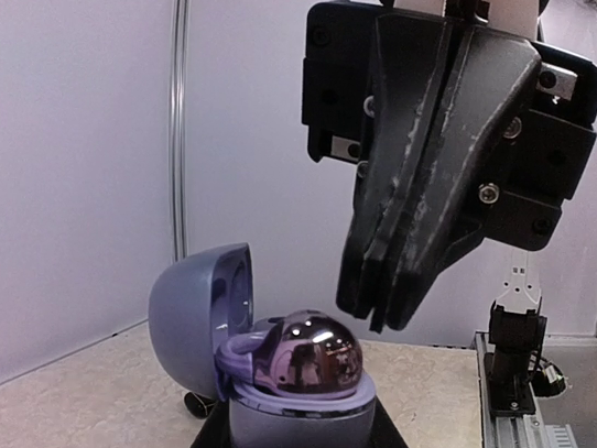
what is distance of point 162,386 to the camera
22.0 inches
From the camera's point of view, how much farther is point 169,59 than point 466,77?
32.7 inches
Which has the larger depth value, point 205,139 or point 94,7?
point 205,139
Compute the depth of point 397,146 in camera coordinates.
2.7 inches
